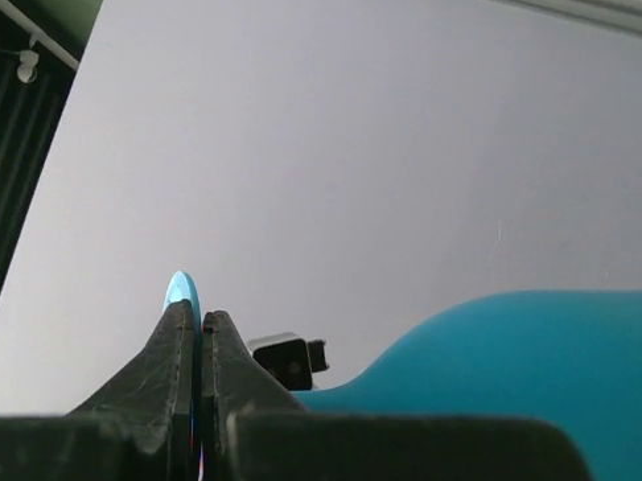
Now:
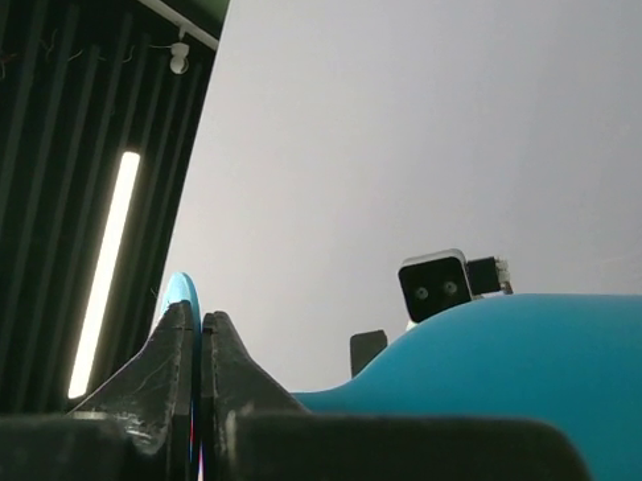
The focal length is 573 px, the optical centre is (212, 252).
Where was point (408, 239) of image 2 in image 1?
[245, 285]
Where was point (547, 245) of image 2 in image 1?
[363, 299]
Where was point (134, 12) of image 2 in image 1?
out of view
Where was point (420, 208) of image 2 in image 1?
[258, 256]
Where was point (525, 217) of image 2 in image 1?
[346, 272]
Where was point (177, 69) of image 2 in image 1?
[24, 77]
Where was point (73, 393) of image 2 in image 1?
out of view
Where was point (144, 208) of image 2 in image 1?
out of view
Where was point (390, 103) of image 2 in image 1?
[237, 155]
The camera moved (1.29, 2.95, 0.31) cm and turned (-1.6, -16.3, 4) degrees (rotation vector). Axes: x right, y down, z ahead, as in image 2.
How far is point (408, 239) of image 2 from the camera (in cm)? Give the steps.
Same point in image 1: (245, 285)
Lens distortion: small
With the camera's turn undone = (245, 285) rotated by (1.6, 16.3, -4) degrees = (418, 262)
Shift in y = 262 - 239 = 23 px
Pixels from centre = 262 - 252 = 10 px
Depth = (focal length * move down - pixels from centre * move ahead) / shift = (573 * 2.95 - 10 * 0.31) / 23 = (1690.35 - 3.1) / 23 = 1687.25 / 23 = 73.4 cm
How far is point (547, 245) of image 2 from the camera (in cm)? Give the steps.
Same point in image 1: (363, 299)
Lens distortion: small
With the camera's turn undone = (363, 299) rotated by (1.6, 16.3, -4) degrees = (559, 270)
Shift in y = 270 - 245 = 25 px
Pixels from centre = 270 - 252 = 18 px
Depth = (focal length * move down - pixels from centre * move ahead) / shift = (573 * 2.95 - 18 * 0.31) / 25 = (1690.35 - 5.58) / 25 = 1684.77 / 25 = 67.4 cm
